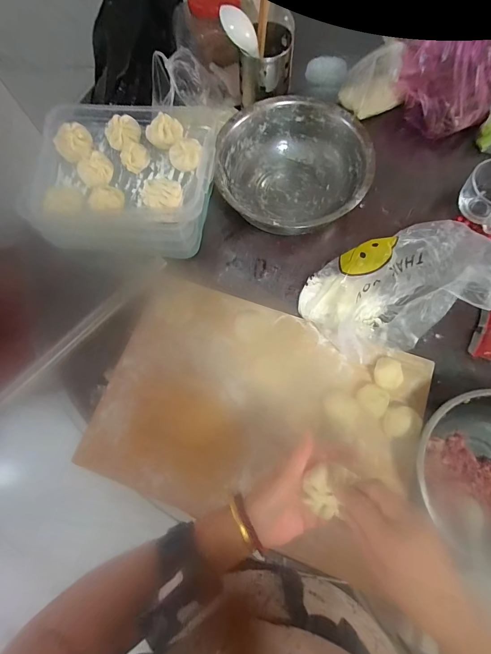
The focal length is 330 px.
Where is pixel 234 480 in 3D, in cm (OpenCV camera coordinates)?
(-1.7, 23.3, 49.4)

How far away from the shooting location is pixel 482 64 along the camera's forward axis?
2.057 feet

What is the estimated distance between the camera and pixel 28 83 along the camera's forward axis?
1414 mm

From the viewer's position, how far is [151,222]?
546 millimetres

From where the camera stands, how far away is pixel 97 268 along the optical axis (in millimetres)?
608

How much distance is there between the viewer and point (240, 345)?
1.824 feet

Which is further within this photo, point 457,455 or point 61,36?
point 61,36

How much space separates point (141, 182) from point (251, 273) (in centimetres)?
25.1

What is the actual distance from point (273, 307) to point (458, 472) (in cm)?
37.9

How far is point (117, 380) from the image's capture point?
1.819 feet

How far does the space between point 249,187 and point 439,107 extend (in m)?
0.410

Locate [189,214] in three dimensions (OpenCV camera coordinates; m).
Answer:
(-0.091, -0.183, 0.529)

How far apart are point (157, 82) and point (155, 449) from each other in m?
0.661

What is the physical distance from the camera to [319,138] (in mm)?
664

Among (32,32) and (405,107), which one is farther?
(32,32)

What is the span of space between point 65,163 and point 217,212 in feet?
0.939

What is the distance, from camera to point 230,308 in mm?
576

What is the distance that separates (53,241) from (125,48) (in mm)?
448

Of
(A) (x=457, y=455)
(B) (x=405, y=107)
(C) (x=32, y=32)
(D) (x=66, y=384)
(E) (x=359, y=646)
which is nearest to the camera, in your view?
(E) (x=359, y=646)

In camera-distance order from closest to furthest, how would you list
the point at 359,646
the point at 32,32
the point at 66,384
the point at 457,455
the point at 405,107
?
the point at 359,646 < the point at 457,455 < the point at 66,384 < the point at 405,107 < the point at 32,32

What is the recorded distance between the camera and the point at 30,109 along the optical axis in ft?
4.813

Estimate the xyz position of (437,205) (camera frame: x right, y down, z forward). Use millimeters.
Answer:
(385, -245, 652)
